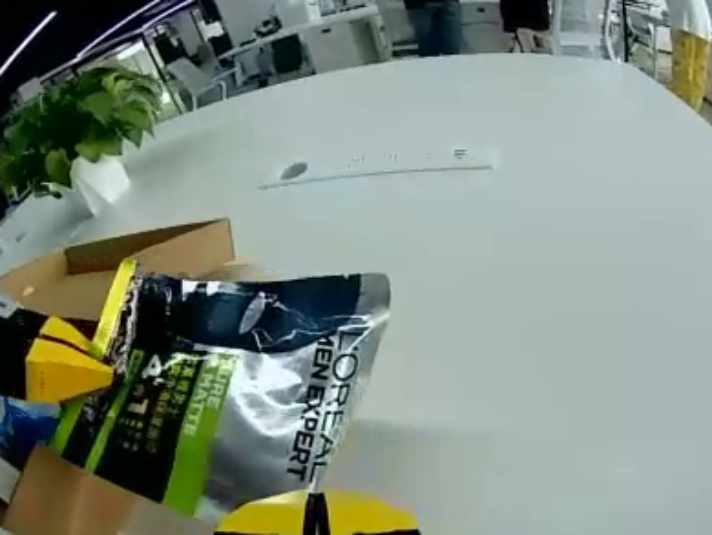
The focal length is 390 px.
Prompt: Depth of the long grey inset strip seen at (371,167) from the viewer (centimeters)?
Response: 45.3 centimetres

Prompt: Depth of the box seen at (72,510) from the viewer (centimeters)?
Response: 14.9 centimetres

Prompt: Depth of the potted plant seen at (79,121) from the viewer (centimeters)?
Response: 52.4 centimetres

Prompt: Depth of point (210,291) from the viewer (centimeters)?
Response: 18.7 centimetres

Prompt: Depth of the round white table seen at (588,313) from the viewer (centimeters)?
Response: 23.5 centimetres

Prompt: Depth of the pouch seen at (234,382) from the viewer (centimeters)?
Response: 15.9 centimetres

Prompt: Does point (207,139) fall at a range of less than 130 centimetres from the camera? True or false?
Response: True

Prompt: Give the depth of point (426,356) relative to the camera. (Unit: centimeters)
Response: 24.2 centimetres

